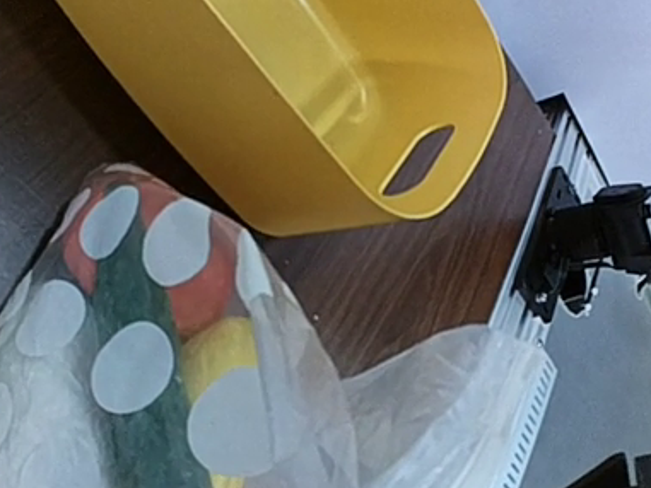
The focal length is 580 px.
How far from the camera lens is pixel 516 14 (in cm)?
65.6

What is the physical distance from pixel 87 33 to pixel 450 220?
1.095 ft

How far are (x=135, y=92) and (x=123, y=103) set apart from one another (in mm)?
20

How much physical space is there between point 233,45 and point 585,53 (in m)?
0.586

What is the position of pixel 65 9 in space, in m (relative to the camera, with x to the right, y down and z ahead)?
(-0.145, -0.131, 0.281)

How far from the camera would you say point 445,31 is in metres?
0.393

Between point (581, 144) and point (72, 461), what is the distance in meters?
0.751

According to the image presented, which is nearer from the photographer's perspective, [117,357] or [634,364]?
[117,357]

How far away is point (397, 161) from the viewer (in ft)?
1.220

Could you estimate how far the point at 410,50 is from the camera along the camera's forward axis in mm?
416

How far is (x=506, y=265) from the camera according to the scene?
54.6 cm

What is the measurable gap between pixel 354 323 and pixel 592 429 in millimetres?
403

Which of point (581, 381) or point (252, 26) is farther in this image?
point (581, 381)

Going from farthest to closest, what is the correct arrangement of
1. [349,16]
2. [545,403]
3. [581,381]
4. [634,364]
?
[634,364] > [581,381] > [545,403] > [349,16]

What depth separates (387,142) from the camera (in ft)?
1.303

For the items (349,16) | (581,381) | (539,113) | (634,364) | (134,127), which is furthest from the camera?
(634,364)

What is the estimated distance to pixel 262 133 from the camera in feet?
0.858

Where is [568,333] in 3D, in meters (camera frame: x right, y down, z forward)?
(0.275, 0.101, 0.607)

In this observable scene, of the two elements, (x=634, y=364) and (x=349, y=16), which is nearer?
(x=349, y=16)

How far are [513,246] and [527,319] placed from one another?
7.6cm

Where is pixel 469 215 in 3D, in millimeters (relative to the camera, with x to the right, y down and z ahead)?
(132, -26, 518)

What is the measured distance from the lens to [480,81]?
1.240 ft

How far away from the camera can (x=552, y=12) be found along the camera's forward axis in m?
0.631
